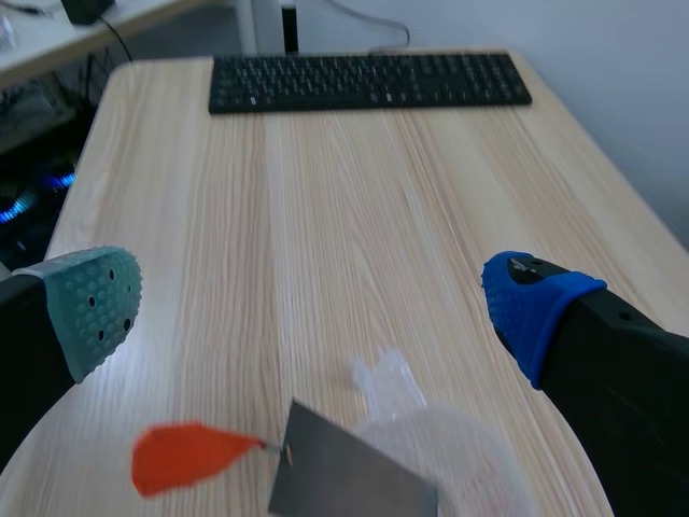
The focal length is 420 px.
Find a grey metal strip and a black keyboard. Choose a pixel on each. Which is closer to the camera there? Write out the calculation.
Grey metal strip: pixel (350, 478), depth ≈ 27.2 cm
Black keyboard: pixel (366, 81), depth ≈ 56.1 cm
Compare the depths: 27.2 < 56.1
Answer: grey metal strip
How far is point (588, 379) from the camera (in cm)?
7.9
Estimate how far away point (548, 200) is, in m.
0.444
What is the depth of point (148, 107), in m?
0.528
